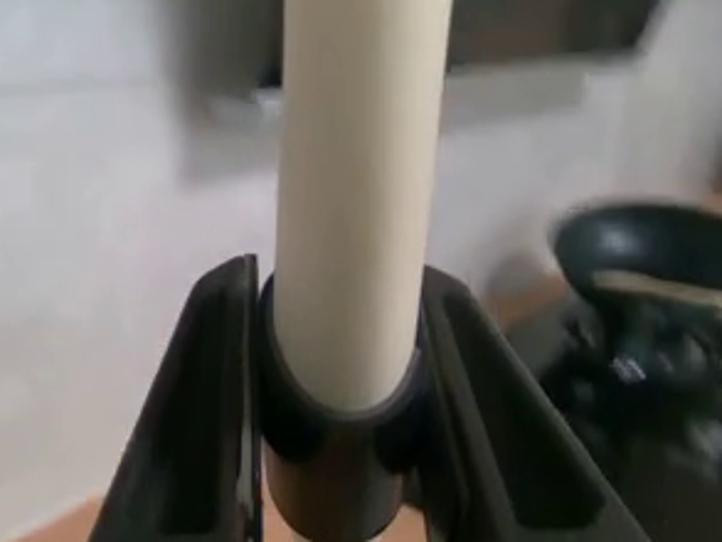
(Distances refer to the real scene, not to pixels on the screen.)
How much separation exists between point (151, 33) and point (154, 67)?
28 mm

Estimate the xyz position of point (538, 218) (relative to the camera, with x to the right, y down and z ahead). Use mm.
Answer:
(251, -76, 1201)

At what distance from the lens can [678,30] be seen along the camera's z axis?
1.40 m

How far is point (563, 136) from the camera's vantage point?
1.20 meters

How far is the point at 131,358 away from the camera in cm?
74.1

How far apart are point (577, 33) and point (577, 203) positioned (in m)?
0.37

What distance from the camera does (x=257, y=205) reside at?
0.82 metres

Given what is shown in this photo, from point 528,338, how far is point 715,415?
0.24m

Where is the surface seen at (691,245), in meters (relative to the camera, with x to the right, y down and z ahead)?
(0.432, -0.033, 1.115)

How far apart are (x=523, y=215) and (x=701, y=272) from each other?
240 mm

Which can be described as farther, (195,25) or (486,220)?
(486,220)

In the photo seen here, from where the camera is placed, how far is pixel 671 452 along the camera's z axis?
0.84 metres

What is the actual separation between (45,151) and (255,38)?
244 millimetres

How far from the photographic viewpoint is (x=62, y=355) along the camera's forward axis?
0.68 metres

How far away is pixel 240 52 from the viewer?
2.456 ft

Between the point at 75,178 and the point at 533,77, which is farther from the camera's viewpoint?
the point at 533,77

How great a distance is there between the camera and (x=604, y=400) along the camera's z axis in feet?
3.02

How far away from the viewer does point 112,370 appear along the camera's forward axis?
72.6 cm

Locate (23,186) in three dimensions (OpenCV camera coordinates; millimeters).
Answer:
(-265, -68, 605)

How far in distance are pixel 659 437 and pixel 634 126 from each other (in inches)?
26.53
